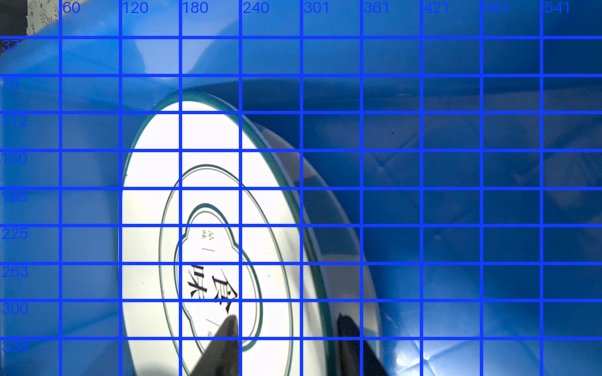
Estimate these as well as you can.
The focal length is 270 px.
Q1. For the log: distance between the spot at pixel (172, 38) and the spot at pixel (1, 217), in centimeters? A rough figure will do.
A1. 17cm.

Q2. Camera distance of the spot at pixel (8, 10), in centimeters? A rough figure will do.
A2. 43cm.

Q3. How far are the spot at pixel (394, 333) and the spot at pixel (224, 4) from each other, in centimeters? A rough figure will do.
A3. 14cm.

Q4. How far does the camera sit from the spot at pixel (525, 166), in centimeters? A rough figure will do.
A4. 10cm.

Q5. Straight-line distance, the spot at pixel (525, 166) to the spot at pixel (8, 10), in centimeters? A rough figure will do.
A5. 72cm.

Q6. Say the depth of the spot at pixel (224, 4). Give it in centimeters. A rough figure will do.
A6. 6cm.

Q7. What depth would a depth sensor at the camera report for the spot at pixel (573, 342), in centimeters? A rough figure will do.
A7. 10cm.

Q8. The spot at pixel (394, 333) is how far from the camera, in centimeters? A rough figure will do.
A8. 13cm.

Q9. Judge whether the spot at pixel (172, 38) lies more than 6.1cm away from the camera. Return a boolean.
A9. True

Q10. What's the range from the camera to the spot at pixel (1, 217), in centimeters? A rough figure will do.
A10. 15cm.

